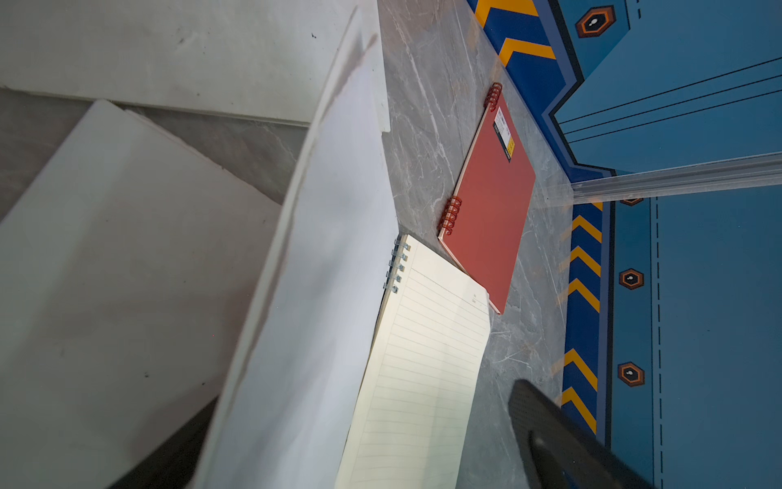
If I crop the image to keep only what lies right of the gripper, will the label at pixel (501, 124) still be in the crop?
yes
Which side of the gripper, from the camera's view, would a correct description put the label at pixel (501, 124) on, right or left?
right
